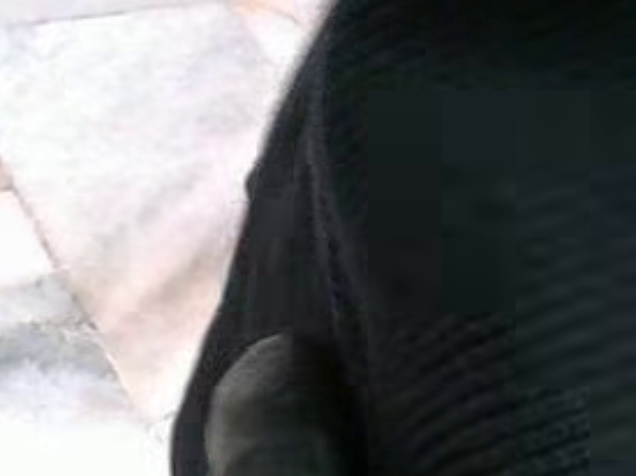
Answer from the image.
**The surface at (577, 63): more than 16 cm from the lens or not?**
No.

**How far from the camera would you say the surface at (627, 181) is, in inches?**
Close to 2.4 in.

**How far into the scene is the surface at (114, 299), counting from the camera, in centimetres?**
It's about 91.1 cm away.

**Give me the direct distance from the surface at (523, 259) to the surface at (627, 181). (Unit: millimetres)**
I'd say 9 mm.

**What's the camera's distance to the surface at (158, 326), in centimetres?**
Approximately 89.9 cm.

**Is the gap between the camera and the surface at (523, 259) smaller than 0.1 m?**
Yes.

